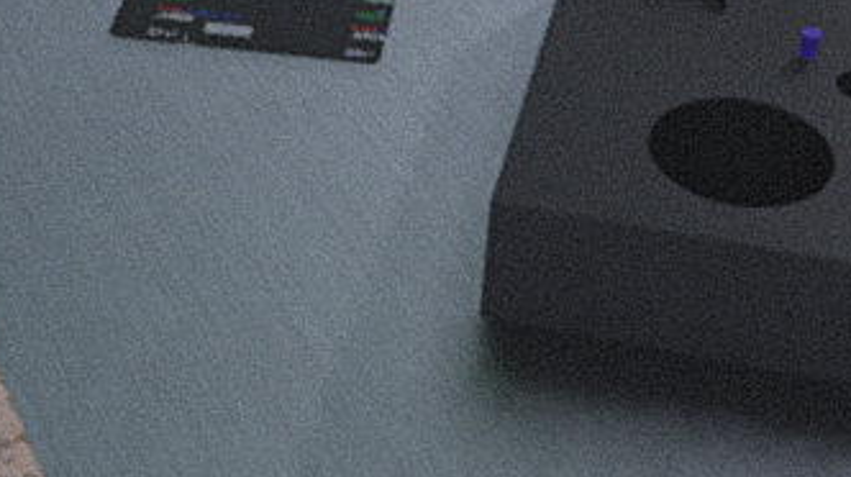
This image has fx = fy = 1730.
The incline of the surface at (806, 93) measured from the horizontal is 0°.
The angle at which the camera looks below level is 39°.
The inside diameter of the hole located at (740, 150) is 47mm.
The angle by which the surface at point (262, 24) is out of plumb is 90°.
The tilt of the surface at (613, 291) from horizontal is 90°.
